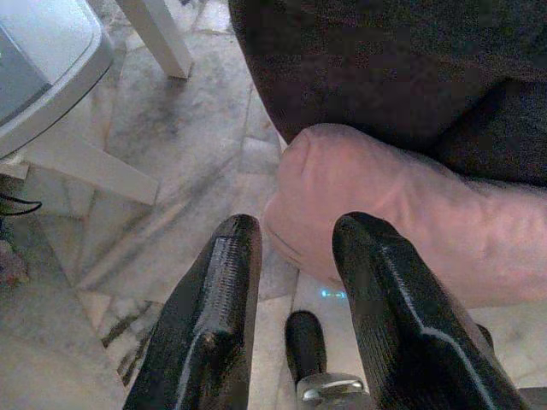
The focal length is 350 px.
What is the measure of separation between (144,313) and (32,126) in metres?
0.448

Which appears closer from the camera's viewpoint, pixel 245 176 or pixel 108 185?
pixel 108 185

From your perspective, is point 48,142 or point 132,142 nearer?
point 48,142

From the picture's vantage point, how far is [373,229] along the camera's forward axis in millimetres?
85

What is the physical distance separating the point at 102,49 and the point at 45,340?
603 millimetres

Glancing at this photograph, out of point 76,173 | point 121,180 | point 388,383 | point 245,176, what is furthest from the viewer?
point 245,176

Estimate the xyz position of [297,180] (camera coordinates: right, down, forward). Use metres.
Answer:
(0.024, -0.026, 0.374)

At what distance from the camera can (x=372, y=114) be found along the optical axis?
1.087ft

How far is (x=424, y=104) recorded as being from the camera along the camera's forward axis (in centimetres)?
29.4

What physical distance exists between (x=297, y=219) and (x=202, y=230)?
1.062 ft

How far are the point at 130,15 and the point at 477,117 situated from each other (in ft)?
1.713

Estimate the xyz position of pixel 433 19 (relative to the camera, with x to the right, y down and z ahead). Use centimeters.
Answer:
(7.4, -8.6, 15.9)

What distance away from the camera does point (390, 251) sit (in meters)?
0.072

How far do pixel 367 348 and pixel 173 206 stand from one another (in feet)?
2.164

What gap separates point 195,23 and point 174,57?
0.154 meters

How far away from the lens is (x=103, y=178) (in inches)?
19.97

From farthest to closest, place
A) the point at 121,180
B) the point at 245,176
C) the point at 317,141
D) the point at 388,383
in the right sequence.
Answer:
the point at 245,176, the point at 121,180, the point at 317,141, the point at 388,383

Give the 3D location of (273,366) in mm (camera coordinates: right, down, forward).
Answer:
(-4, 296, 628)

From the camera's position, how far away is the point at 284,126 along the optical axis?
0.424m

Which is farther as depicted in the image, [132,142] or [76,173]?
[132,142]

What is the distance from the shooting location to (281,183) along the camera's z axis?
0.396 metres

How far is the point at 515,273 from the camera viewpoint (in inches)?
14.46

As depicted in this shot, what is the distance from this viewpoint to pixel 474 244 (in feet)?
1.170
